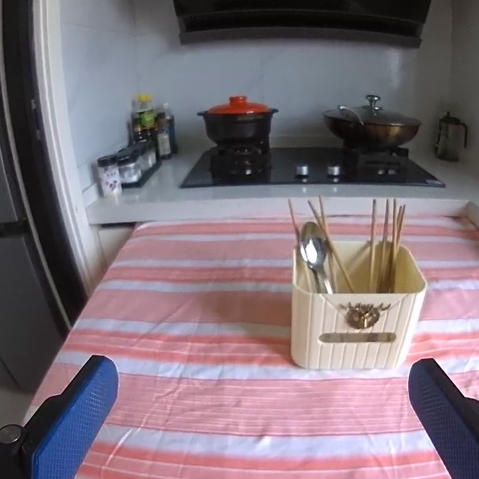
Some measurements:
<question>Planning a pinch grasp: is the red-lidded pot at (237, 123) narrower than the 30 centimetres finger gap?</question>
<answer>Yes</answer>
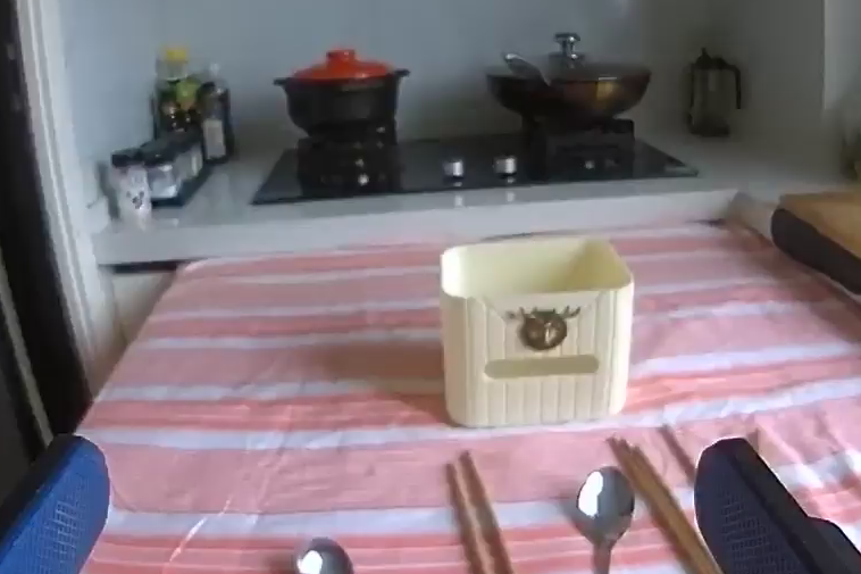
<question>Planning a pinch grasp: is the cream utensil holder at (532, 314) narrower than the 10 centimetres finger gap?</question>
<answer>No</answer>
